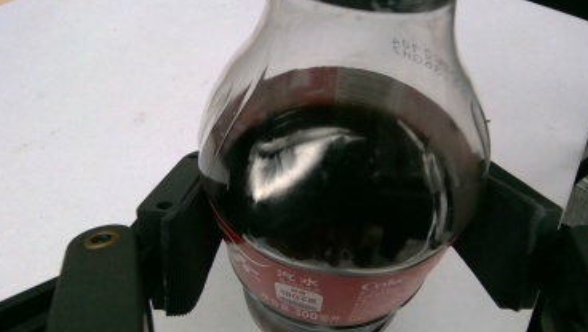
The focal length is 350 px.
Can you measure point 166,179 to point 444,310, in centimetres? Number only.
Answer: 17
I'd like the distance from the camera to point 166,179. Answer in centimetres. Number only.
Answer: 9
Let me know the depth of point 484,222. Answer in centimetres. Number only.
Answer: 9
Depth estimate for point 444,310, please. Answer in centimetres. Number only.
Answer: 19
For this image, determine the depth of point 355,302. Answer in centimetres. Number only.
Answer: 8
